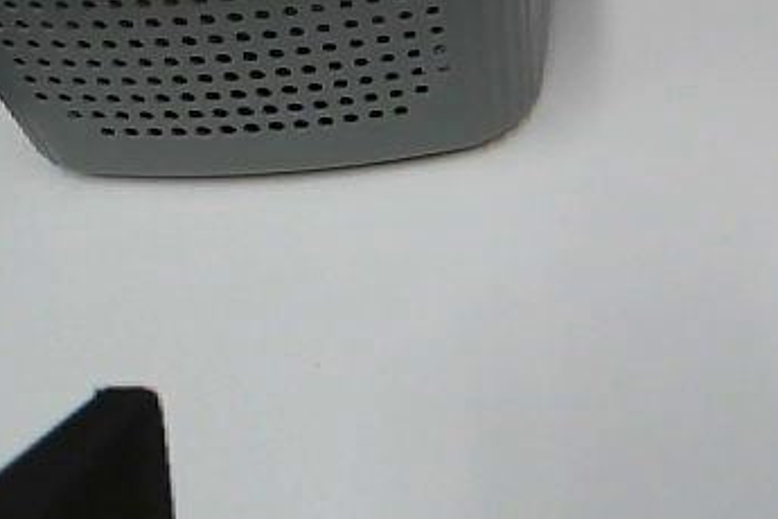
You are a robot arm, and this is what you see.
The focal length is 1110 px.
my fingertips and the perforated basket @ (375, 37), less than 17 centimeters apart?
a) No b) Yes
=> a
